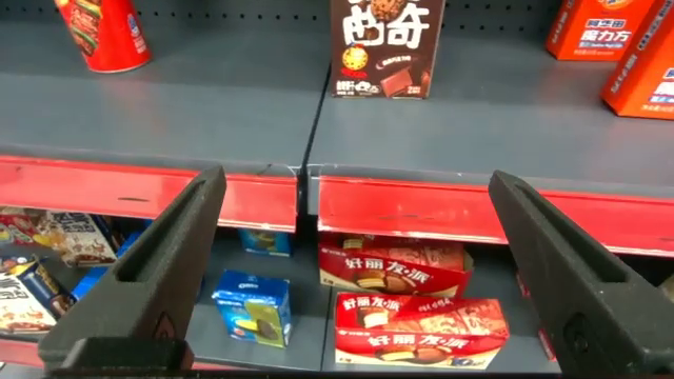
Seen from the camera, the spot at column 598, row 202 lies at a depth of 0.228 metres.
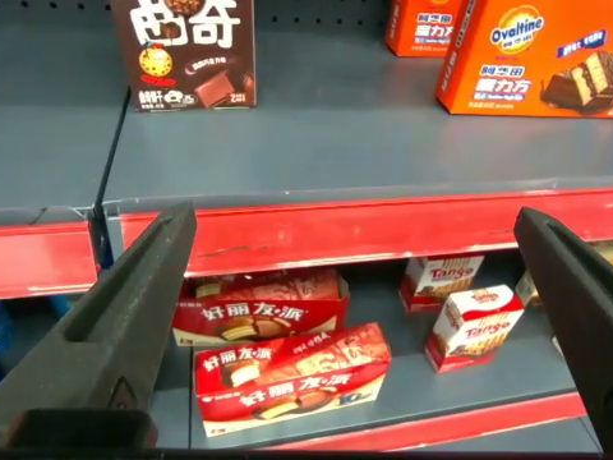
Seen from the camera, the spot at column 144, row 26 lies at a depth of 0.279 metres.
